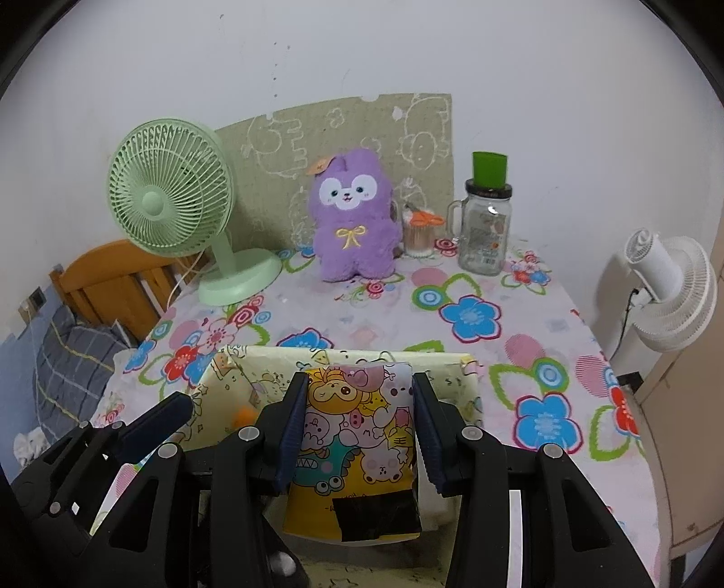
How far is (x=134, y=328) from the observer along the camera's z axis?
75.1 cm

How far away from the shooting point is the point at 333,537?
0.076 meters

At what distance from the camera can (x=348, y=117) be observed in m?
0.402

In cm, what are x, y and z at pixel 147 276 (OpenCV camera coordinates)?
(-59.5, -9.4, 61.3)

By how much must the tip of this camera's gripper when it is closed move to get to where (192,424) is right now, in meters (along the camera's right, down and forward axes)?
(-0.121, 0.046, 0.033)

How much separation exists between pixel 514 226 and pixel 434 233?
0.642ft

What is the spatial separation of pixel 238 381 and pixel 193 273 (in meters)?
0.493

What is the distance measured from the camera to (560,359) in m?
0.266

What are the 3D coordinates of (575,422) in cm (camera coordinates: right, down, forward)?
(21.9, 11.5, 20.3)

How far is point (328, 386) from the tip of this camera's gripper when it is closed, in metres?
0.022

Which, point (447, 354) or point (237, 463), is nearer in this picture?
point (237, 463)

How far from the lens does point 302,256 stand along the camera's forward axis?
0.534m

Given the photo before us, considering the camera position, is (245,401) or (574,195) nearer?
(245,401)

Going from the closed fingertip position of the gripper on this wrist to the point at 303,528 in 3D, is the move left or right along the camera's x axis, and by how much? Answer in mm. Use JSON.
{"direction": "left", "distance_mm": 22}

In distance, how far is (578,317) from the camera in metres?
0.310

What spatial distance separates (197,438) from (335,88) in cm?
52.1

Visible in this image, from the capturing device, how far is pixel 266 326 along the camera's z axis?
0.382 meters

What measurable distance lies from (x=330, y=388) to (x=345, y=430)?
0.019 metres

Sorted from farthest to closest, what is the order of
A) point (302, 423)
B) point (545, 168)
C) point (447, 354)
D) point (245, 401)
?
point (545, 168) > point (245, 401) > point (447, 354) > point (302, 423)

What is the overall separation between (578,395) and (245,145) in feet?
2.137

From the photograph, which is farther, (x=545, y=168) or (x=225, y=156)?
(x=545, y=168)

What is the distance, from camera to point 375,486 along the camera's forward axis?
89 millimetres

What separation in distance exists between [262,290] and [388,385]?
0.394m

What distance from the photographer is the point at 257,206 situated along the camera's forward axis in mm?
519

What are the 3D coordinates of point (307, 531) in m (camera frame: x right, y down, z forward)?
(-0.019, 0.082, 0.078)

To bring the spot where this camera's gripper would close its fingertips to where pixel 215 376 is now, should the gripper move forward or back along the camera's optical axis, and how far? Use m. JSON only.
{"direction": "forward", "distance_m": 0.065}

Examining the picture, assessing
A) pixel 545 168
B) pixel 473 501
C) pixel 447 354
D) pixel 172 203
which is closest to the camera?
pixel 473 501
